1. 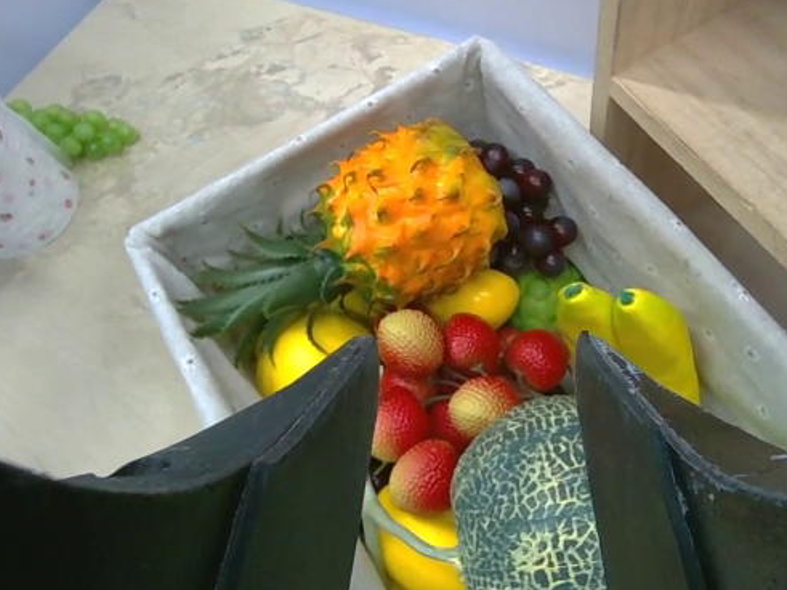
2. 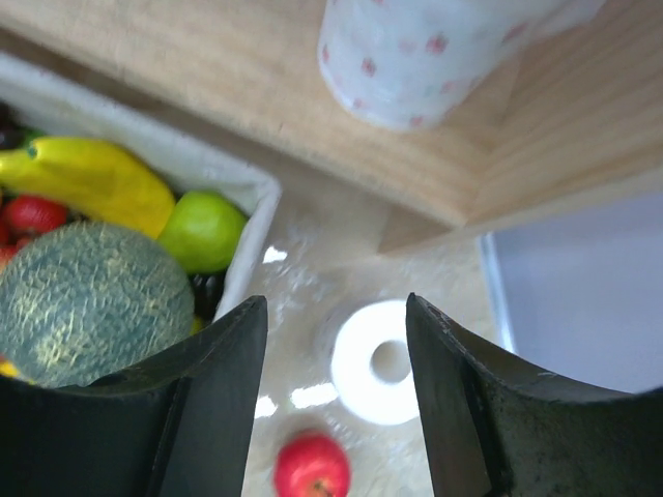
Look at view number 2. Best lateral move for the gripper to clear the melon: right.
